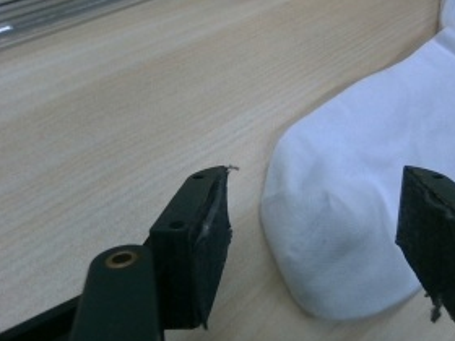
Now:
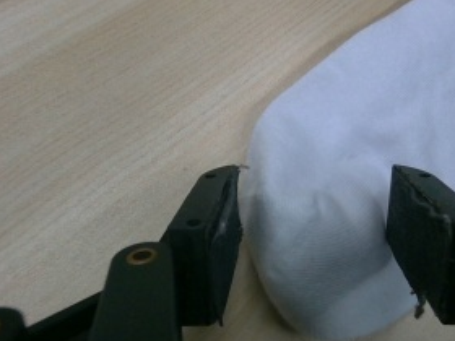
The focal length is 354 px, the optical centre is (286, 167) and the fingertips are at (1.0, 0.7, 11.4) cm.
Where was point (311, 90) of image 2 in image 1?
[322, 119]
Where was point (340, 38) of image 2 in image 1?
[346, 84]
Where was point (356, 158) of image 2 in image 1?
[358, 174]
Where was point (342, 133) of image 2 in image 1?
[347, 154]
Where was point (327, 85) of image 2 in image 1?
[335, 117]
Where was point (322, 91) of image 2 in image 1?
[331, 121]
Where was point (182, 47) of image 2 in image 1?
[198, 91]
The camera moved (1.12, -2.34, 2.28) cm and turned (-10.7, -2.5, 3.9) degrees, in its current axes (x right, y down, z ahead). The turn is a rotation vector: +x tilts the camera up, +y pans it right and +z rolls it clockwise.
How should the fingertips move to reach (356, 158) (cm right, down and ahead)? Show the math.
Match in image 1: (358, 174)
Lens distortion: small
Without the rotation = (358, 174) rotated by (10.7, 2.5, -3.9) degrees = (374, 101)
Disparity in y = 101 - 158 = -57 px
Pixels from centre = 101 - 167 = -66 px
Depth = (focal length * move down - pixels from centre * move ahead) / disparity = (354 * (-2.34) - (-66) * 2.28) / (-57) = (-828.36 - (-150.48)) / (-57) = -677.88 / (-57) = 11.9 cm
Right of the camera = (x - centre x) * depth / focal length = (356 - 286) * 11.9 / 354 = 2.4 cm
Down from the camera = (y - centre y) * depth / focal length = (158 - 167) * 11.9 / 354 = -0.3 cm
From the fingertips = (right, down, depth) - fingertips = (2.4, -0.3, 11.9) - (1.0, 0.7, 11.4) = (1.4, -1.0, 0.5) cm
Is that point where the fingertips would close? maybe
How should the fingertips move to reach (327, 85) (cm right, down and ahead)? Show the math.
Match in image 1: (335, 117)
Lens distortion: small
Without the rotation = (335, 117) rotated by (10.7, 2.5, -3.9) degrees = (348, 42)
Disparity in y = 42 - 85 = -43 px
Pixels from centre = 42 - 167 = -125 px
Depth = (focal length * move down - pixels from centre * move ahead) / disparity = (354 * (-2.34) - (-125) * 2.28) / (-43) = (-828.36 - (-285)) / (-43) = -543.36 / (-43) = 12.6 cm
Right of the camera = (x - centre x) * depth / focal length = (327 - 286) * 12.6 / 354 = 1.5 cm
Down from the camera = (y - centre y) * depth / focal length = (85 - 167) * 12.6 / 354 = -2.9 cm
From the fingertips = (right, down, depth) - fingertips = (1.5, -2.9, 12.6) - (1.0, 0.7, 11.4) = (0.5, -3.6, 1.2) cm
Is that point where the fingertips would close? no
